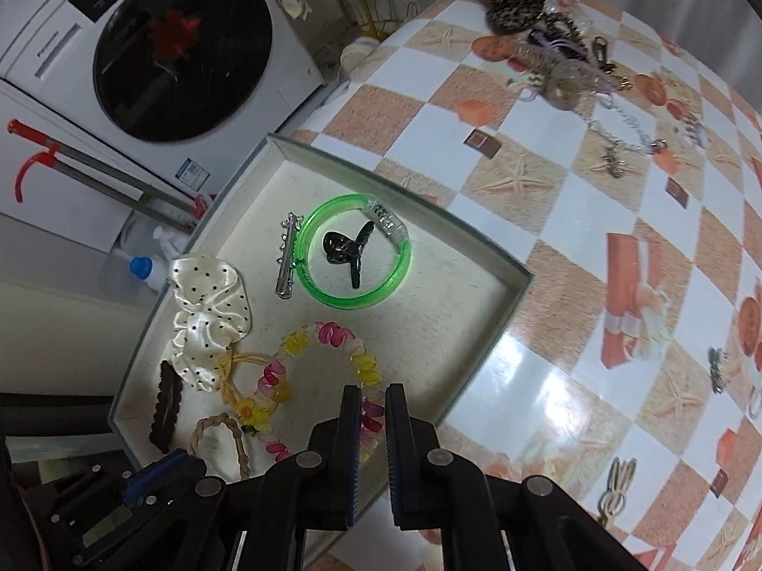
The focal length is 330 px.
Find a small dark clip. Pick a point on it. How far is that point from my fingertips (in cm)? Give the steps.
Where the fingertips would meet: at (373, 403), depth ≈ 12.9 cm
Small dark clip: at (341, 249), depth ≈ 19.9 cm
Ahead = object depth - fingertip depth = 19.9 - 12.9 = 7.0 cm
Right of the fingertips ≈ -1.9 cm
Down from the fingertips ≈ -7.6 cm
Total distance = √(ahead² + right² + down²) = √(7.0² + (-1.9)² + (-7.6)²) = 10.5 cm
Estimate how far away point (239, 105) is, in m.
0.737
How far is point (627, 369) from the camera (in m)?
0.164
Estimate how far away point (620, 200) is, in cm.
17.8
